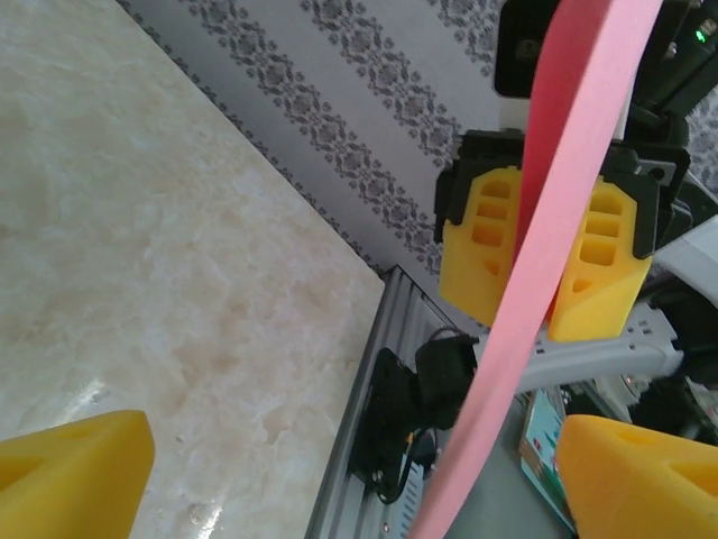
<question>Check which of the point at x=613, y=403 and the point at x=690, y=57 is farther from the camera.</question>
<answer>the point at x=613, y=403</answer>
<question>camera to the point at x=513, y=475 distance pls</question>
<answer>28.0 in</answer>
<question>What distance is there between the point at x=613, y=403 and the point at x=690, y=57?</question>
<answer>51.3 in</answer>
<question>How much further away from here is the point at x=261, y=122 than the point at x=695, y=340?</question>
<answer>12.5 in</answer>
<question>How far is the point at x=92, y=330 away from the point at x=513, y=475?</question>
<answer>25.8 in</answer>
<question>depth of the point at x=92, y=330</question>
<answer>13.9 in</answer>
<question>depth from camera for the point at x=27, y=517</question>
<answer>2.4 in</answer>
